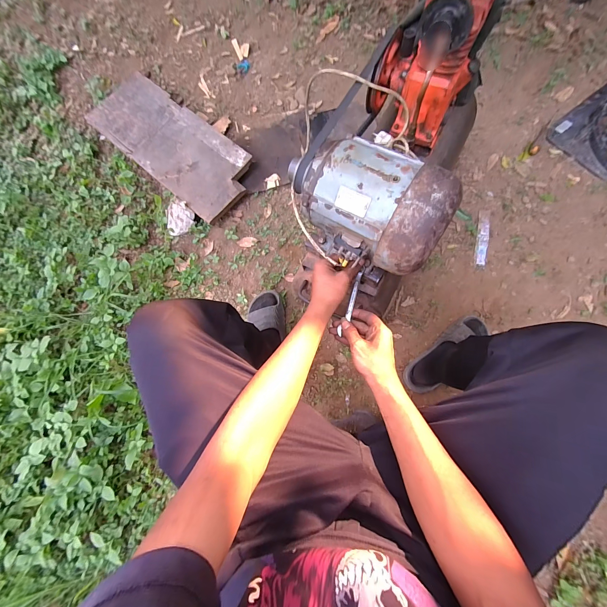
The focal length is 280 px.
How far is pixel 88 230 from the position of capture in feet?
3.138

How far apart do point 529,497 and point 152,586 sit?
41.2cm

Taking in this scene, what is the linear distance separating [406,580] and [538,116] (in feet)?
4.148

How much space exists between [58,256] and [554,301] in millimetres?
1523

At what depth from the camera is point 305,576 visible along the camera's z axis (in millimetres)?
289

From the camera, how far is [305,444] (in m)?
0.390

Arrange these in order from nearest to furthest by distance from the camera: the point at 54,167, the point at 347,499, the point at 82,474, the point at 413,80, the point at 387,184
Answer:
the point at 347,499, the point at 387,184, the point at 413,80, the point at 82,474, the point at 54,167

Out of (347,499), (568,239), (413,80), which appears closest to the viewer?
(347,499)

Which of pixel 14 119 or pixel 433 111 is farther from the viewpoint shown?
pixel 14 119

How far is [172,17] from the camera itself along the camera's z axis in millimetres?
1109

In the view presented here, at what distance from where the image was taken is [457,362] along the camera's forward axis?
610 millimetres

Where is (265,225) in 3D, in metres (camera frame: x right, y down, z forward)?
(-0.129, -0.269, 0.951)

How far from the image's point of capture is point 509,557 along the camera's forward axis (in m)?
0.280

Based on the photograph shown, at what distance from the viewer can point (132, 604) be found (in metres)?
0.182

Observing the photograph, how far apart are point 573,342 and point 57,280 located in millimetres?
1240

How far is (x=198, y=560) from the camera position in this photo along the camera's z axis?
0.213 m

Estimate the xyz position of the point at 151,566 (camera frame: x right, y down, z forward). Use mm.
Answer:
(-111, 193, 204)

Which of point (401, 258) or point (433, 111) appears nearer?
point (401, 258)

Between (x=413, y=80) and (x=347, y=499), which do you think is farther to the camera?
(x=413, y=80)

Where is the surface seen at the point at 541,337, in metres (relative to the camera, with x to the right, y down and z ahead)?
(0.330, 0.047, 0.385)

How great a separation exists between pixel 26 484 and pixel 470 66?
1.375 metres

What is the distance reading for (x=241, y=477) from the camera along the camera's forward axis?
0.934 feet

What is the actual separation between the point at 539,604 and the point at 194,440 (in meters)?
0.378
